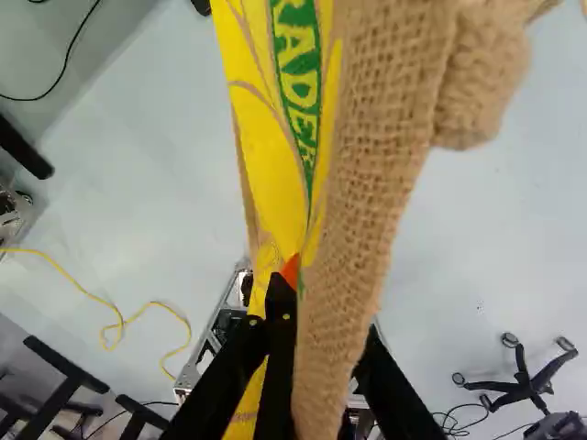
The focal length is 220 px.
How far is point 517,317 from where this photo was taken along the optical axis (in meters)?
1.140

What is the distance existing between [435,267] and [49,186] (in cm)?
171.1

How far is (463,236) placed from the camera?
948 millimetres

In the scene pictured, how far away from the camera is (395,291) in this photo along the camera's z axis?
108.4cm

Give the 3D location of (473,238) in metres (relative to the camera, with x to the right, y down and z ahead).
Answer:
(0.751, 0.045, 0.950)

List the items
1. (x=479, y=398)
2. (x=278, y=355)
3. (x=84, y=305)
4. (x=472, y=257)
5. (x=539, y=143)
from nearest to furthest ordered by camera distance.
(x=278, y=355) → (x=539, y=143) → (x=472, y=257) → (x=84, y=305) → (x=479, y=398)

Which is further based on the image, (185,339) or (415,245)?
(185,339)

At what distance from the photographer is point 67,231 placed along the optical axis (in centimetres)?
96.6

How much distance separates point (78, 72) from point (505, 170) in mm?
1575

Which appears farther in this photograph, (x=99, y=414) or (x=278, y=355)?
(x=99, y=414)

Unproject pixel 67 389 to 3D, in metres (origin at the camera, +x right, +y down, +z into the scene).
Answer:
(-1.529, 1.050, 1.360)

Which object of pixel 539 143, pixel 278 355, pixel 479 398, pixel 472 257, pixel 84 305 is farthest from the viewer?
pixel 479 398

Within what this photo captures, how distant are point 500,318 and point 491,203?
0.697 m

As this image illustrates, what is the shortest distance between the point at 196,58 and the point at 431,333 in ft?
5.302

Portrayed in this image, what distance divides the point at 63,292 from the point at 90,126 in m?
0.911

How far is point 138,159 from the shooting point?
2.733 feet

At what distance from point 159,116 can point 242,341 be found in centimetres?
92.7

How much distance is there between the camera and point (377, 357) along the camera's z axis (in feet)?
0.343

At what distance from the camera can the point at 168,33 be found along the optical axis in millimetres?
666

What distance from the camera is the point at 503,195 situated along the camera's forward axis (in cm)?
86.6

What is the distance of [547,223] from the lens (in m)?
0.911

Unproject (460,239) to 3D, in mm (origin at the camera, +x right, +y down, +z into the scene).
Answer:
(696, 49, 954)
